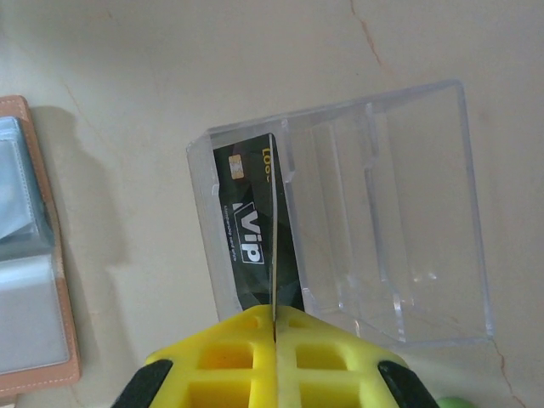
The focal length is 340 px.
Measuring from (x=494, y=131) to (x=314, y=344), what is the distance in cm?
17.9

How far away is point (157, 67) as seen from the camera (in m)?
0.18

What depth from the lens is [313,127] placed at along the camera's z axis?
185mm

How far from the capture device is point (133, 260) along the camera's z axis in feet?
0.62

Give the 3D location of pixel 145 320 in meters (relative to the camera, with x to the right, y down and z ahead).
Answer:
(-0.072, 0.067, 0.191)

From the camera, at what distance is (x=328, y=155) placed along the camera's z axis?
18.6cm

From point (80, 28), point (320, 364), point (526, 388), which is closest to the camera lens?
point (320, 364)

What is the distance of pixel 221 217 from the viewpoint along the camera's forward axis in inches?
6.56

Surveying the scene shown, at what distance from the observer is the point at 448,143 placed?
7.35 inches

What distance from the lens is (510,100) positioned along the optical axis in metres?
0.19

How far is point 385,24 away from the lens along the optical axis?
0.18 meters

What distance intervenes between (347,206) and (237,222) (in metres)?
0.07

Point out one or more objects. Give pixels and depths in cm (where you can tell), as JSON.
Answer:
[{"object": "black card", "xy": [246, 223], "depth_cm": 15.6}, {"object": "edge-on card", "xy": [273, 256]}, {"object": "clear tray", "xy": [408, 212]}]

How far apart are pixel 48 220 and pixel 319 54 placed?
174mm

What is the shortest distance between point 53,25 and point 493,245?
10.79 inches

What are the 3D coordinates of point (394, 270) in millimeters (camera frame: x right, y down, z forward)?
(72, 38, 192)

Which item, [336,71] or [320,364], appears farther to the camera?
[336,71]
